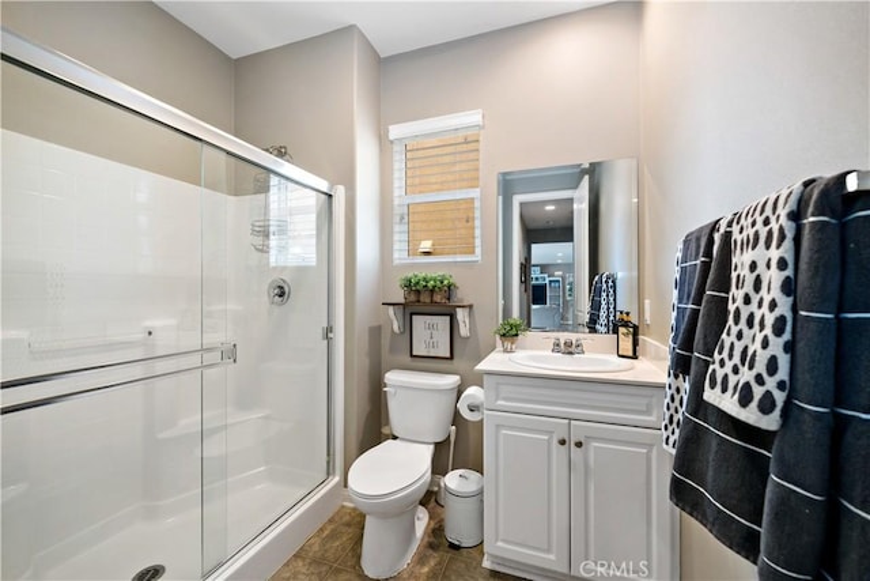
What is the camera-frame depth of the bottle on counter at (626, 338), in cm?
173.8
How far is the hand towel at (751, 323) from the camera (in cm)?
54.9
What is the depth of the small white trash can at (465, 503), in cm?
166.7
